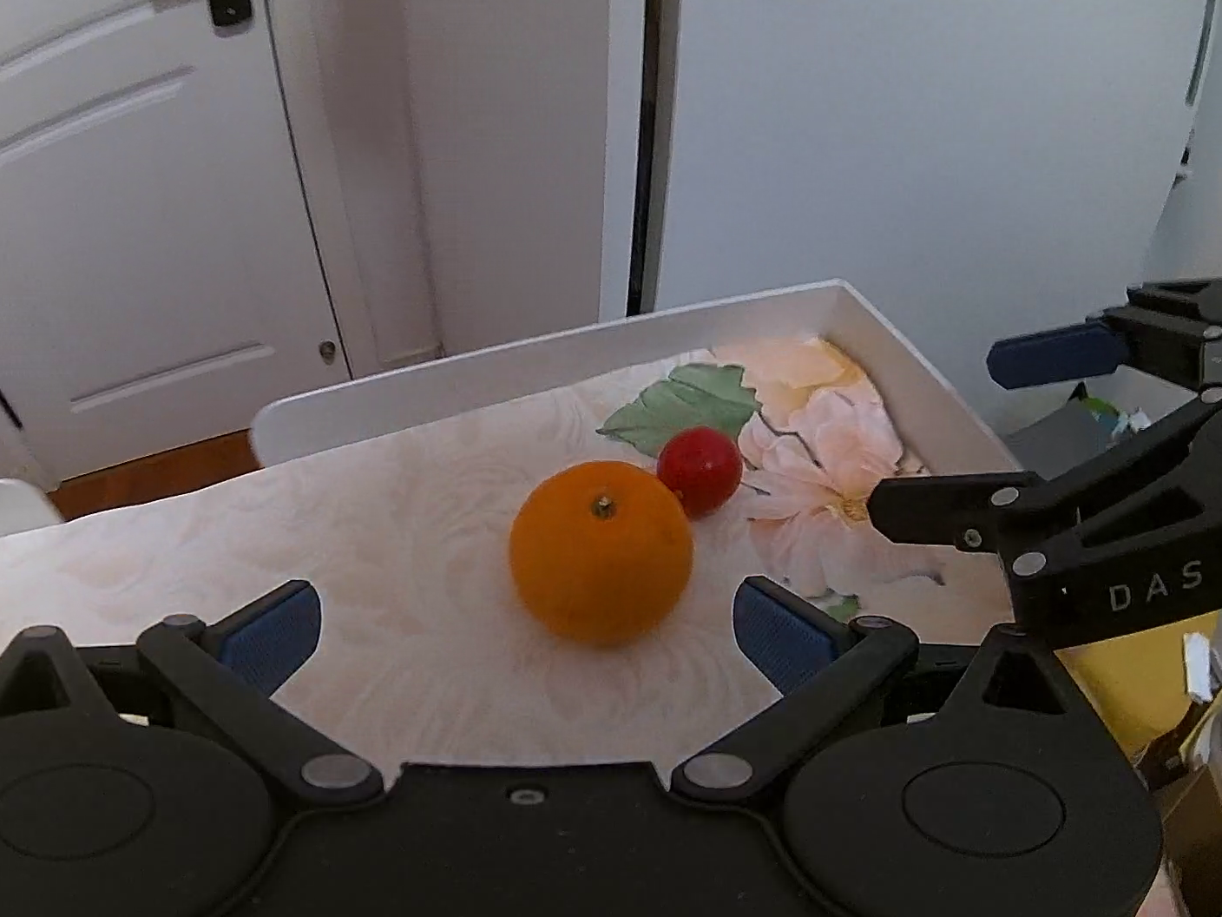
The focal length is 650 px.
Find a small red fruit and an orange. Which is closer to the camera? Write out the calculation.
Small red fruit: at (699, 469), depth: about 23.1 cm
Orange: at (600, 551), depth: about 18.6 cm
Compare the depths: 18.6 < 23.1
Answer: orange
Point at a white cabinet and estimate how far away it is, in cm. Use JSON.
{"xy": [928, 98], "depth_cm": 31.0}
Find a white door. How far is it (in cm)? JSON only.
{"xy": [103, 141], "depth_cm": 81.5}
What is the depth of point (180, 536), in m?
0.236
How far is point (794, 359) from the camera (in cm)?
28.5
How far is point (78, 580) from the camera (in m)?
0.219
